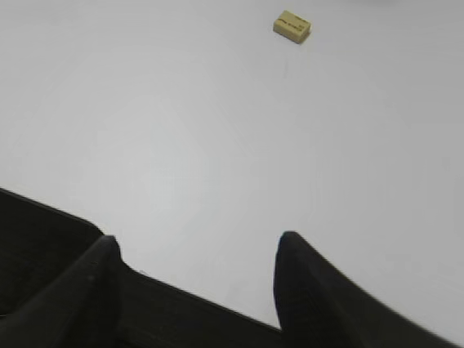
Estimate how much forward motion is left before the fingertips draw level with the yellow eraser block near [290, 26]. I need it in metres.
0.321 metres
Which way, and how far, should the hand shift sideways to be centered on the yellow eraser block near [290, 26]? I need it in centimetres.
9.5 centimetres to the right
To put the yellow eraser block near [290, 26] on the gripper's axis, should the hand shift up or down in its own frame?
up
